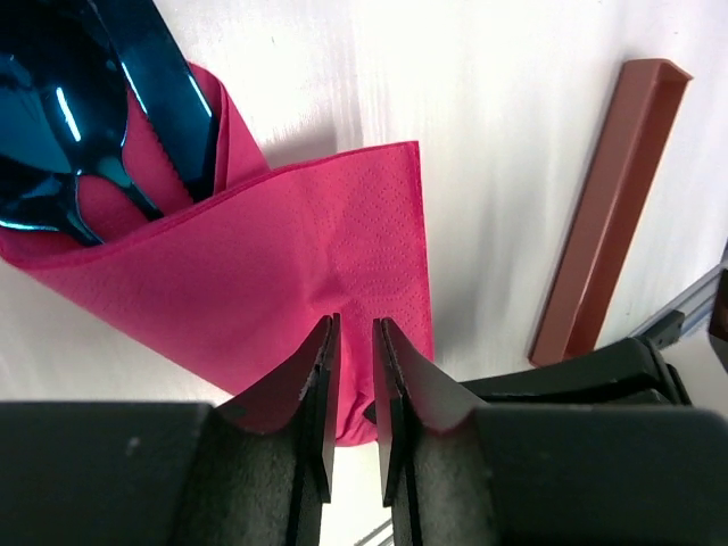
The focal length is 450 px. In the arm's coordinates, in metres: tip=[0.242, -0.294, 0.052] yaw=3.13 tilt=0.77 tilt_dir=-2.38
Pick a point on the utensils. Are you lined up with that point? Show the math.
Utensils: at (80, 102)
Going straight down, the gripper lands at: (309, 298)
Gap right in the image ≈ -0.064 m
Gap up in the image ≈ 0.071 m
Image right, in the arm's axes = (cos(yaw), sin(yaw)) = (cos(3.13), sin(3.13)) = (-1.000, 0.012)
Image up, in the arm's axes = (-sin(yaw), cos(yaw)) = (-0.012, -1.000)
Move = gap right * image right + gap up * image up = -0.064 * (-1.000, 0.012) + 0.071 * (-0.012, -1.000) = (0.063, -0.072) m
New position = tip + move = (0.242, -0.294) + (0.063, -0.072) = (0.305, -0.366) m
Length of the move = sqrt(0.063^2 + (-0.072)^2) = 0.096 m
Lined up (within 0.02 m)? 0.096 >= 0.02, so no
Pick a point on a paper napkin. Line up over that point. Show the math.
Paper napkin: at (286, 262)
Going straight down, the gripper lands at: (309, 298)
Gap right in the image ≈ -0.010 m
Gap up in the image ≈ 0.018 m
Image right, in the arm's axes = (cos(yaw), sin(yaw)) = (cos(3.13), sin(3.13)) = (-1.000, 0.012)
Image up, in the arm's axes = (-sin(yaw), cos(yaw)) = (-0.012, -1.000)
Move = gap right * image right + gap up * image up = -0.010 * (-1.000, 0.012) + 0.018 * (-0.012, -1.000) = (0.010, -0.018) m
New position = tip + move = (0.242, -0.294) + (0.010, -0.018) = (0.252, -0.312) m
Length of the move = sqrt(0.010^2 + (-0.018)^2) = 0.021 m
Lined up to begin with (within 0.02 m)? 0.021 >= 0.02, so no
